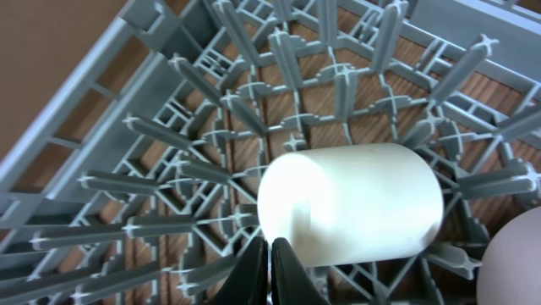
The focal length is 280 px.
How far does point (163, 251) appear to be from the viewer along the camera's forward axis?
0.855 ft

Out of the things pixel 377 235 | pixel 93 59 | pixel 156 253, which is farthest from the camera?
pixel 156 253

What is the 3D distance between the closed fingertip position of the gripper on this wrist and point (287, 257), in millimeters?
21

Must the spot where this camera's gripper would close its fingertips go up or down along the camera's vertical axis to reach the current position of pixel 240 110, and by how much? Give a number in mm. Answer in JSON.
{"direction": "up", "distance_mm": 63}

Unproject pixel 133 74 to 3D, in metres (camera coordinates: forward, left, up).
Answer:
(0.236, 0.117, 0.066)

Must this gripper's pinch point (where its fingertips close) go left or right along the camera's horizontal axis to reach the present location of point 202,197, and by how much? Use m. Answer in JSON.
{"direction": "left", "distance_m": 0.060}

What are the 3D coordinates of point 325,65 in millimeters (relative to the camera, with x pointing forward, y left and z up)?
(257, -54, 80)

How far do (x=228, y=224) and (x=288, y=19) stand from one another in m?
0.202

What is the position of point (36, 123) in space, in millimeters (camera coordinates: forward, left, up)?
(202, 172, 21)

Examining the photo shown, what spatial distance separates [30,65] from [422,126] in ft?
1.013

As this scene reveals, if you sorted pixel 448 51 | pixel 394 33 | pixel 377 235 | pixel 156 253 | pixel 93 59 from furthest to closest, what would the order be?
pixel 156 253 > pixel 448 51 > pixel 93 59 > pixel 394 33 > pixel 377 235

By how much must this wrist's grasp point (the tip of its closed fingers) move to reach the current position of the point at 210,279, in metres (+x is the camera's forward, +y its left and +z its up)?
(0.083, 0.037, -0.048)

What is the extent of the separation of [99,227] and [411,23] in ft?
1.062

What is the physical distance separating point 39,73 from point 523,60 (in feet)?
1.292

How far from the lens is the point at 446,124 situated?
0.208 meters

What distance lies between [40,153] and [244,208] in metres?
0.177

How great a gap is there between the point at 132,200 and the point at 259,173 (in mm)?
133

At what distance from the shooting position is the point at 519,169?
0.446 feet

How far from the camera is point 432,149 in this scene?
0.713 feet

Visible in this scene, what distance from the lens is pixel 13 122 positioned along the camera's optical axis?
24.9 cm

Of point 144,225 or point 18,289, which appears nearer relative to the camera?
point 144,225

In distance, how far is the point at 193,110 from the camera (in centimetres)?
27.9

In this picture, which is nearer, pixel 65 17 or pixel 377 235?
pixel 377 235

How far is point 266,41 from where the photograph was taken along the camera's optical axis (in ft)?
0.892

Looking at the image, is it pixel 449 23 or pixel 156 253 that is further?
pixel 156 253

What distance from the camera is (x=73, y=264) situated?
281 millimetres

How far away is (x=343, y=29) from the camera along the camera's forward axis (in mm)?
263
